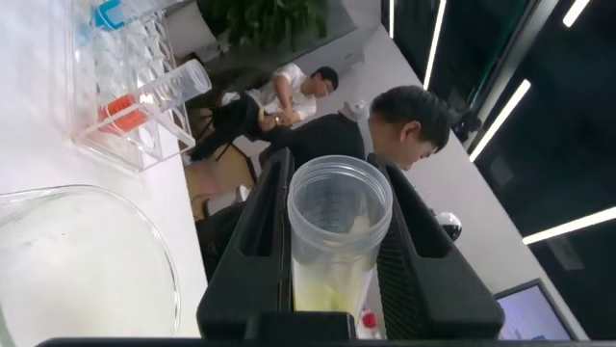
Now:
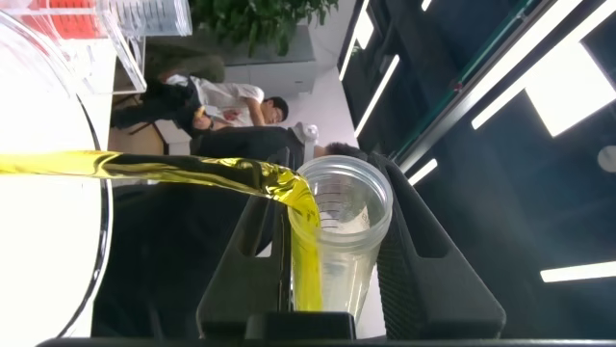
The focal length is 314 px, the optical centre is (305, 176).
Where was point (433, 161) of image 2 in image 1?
[525, 82]
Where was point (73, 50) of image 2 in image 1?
[135, 136]
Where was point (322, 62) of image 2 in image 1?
[365, 26]
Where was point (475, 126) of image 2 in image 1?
[569, 23]
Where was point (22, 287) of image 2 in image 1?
[159, 322]
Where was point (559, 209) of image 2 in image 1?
out of view
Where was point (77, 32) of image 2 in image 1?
[132, 123]
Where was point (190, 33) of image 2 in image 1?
[209, 89]
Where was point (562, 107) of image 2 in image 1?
out of view
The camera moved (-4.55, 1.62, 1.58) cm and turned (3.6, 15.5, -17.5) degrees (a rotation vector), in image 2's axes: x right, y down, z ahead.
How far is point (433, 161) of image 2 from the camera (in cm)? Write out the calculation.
Same point in image 1: (525, 82)
Lens distortion: small
Corrected for the turn = (525, 82) rotated by (-3.6, -15.5, 17.5) degrees = (428, 162)
Parallax in x = 428 - 433 = -5 px, too small to triangulate
Depth: about 456.6 cm
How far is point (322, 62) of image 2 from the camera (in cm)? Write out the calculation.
Same point in image 1: (365, 26)
Lens distortion: small
Corrected for the turn = (365, 26) rotated by (-3.6, -15.5, 17.5) degrees = (317, 64)
Parallax in x = 317 - 322 = -5 px, too small to triangulate
Depth: about 418.6 cm
